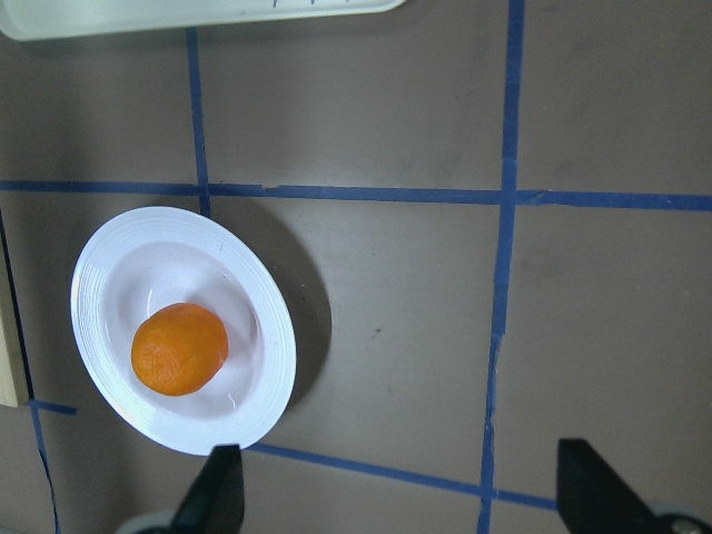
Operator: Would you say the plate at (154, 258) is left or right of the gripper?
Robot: left
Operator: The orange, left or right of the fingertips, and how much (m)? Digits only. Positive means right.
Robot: -0.149
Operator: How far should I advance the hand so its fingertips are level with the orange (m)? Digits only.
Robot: 0.233
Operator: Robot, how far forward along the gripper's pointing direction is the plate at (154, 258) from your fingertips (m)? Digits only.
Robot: 0.287
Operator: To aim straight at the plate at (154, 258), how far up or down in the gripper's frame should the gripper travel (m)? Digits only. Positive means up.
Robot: 0.033
